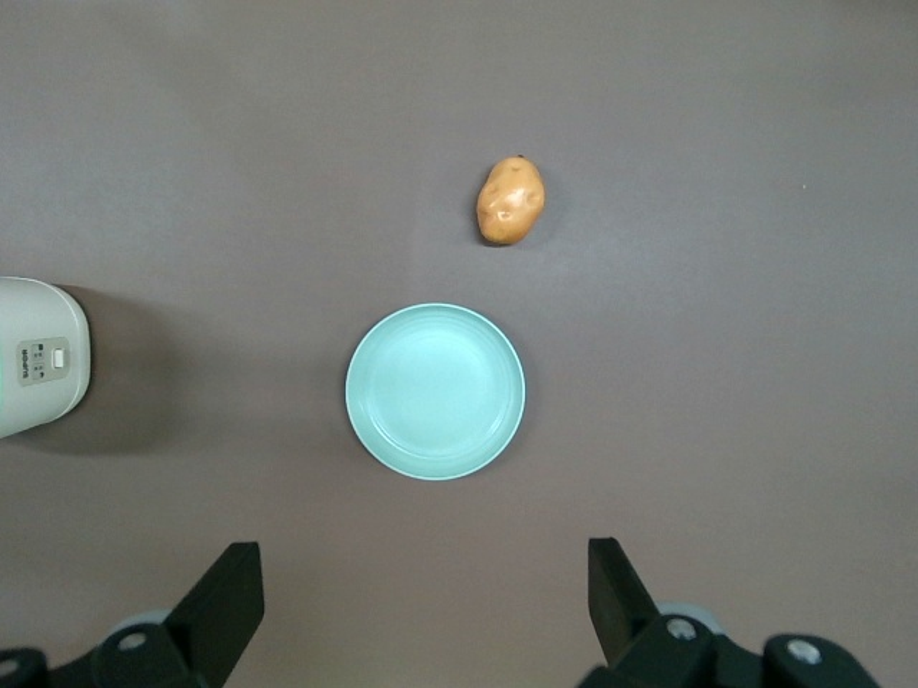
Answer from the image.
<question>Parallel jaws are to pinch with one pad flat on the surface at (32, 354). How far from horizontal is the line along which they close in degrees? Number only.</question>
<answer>3</answer>
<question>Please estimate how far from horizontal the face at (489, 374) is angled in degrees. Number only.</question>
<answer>6</answer>
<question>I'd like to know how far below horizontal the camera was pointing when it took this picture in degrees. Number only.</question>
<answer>85</answer>
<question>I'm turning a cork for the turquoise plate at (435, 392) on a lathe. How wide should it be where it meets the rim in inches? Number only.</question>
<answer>7</answer>
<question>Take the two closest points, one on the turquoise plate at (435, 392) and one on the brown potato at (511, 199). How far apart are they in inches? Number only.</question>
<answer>3</answer>
